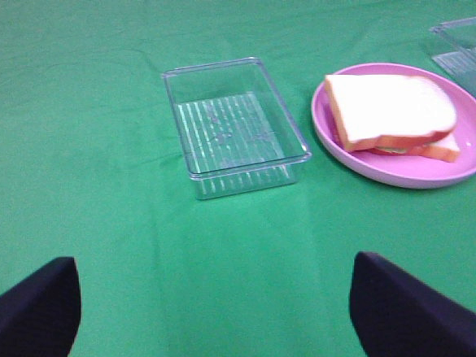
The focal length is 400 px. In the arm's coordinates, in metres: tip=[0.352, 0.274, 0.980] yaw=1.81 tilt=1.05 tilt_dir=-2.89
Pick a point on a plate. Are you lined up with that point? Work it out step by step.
Plate: pixel (403, 171)
Going straight down, the gripper lands: below the picture
Offset right in the picture ≈ 0.218 m
Offset up in the picture ≈ 0.248 m
Picture right, in the arm's axes = (cos(yaw), sin(yaw)) = (cos(1.81), sin(1.81)) = (-0.237, 0.972)
Picture up, in the arm's axes = (-sin(yaw), cos(yaw)) = (-0.972, -0.237)
Move = offset right × picture right + offset up × picture up = 0.218 × (-0.237, 0.972) + 0.248 × (-0.972, -0.237) = (-0.293, 0.153) m
Goal = tip + move = (0.352, 0.274) + (-0.293, 0.153) = (0.059, 0.427) m
Length of the move = √((-0.293)² + 0.153²) = 0.331 m
Lined up (within 0.02 m)? 0.331 ≥ 0.02, so no
